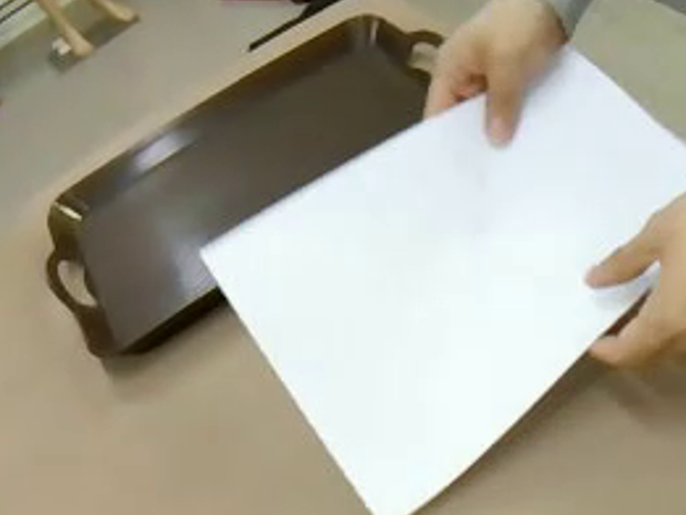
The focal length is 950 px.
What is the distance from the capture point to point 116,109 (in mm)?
3239

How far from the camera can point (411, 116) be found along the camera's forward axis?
2.803 ft

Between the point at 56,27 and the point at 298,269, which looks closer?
the point at 298,269

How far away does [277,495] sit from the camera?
60.4cm

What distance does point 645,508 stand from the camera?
1.623ft

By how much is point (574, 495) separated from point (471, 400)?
0.290 feet

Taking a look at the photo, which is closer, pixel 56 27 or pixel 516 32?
pixel 516 32

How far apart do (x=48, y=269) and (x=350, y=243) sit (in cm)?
34.6

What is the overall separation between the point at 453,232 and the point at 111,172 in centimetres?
46.1

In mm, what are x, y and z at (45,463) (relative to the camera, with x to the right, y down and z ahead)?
(-240, 153, 720)

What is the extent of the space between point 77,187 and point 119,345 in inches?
10.68

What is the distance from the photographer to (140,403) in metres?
0.723

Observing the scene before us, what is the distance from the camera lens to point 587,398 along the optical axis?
0.567 m

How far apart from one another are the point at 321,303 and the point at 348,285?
0.021 metres

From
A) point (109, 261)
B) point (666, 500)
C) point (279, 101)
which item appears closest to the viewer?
point (666, 500)

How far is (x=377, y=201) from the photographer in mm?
638

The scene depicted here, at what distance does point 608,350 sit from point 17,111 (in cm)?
347.8

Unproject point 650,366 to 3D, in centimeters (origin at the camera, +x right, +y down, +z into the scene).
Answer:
(19.0, 6.6, 56.5)

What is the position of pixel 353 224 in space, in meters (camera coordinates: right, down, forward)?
(0.007, -0.022, 0.635)

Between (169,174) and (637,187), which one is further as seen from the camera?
(169,174)

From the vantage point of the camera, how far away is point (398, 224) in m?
0.630

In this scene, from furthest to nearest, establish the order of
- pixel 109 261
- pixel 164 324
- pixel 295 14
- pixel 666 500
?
pixel 295 14, pixel 109 261, pixel 164 324, pixel 666 500

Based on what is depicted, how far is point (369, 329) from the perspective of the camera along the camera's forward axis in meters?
0.605
